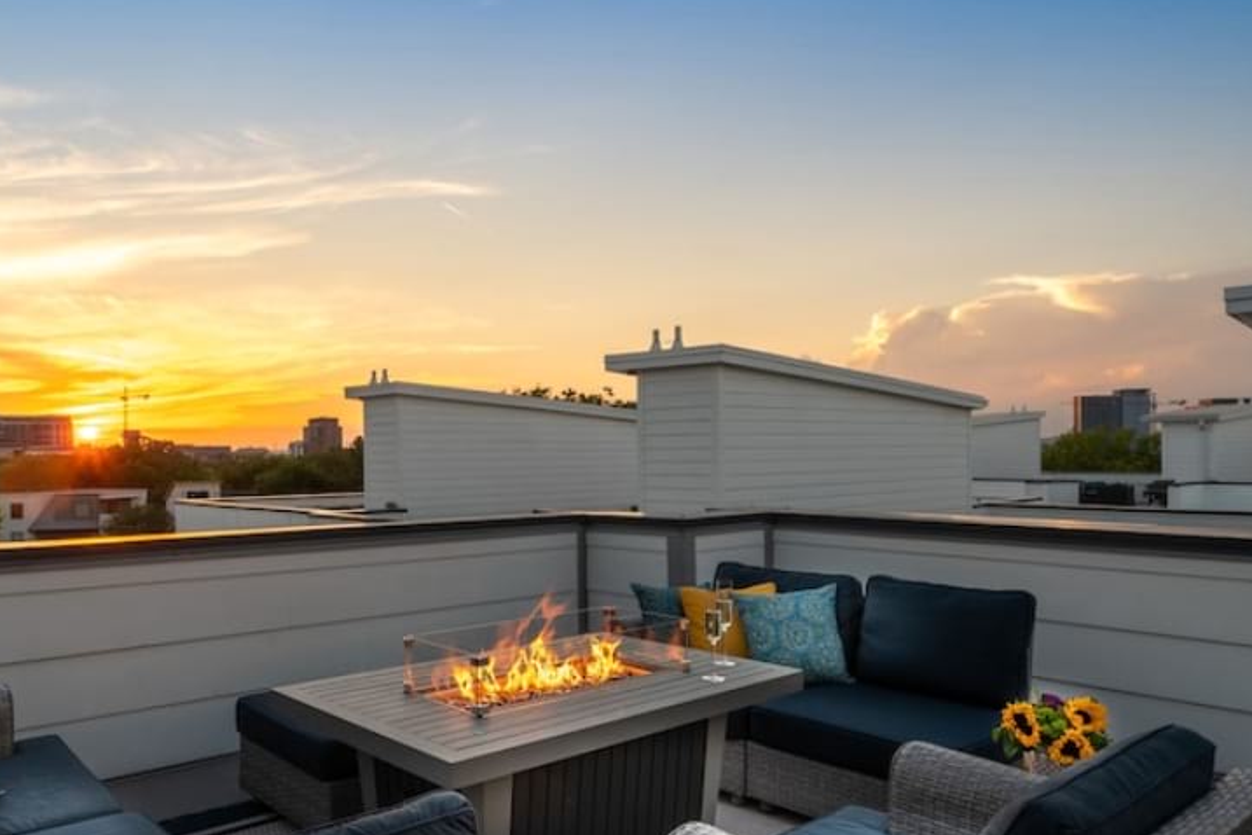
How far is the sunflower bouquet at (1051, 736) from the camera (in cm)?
266.8
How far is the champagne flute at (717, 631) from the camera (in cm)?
377.1
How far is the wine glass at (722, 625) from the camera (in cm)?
377.9
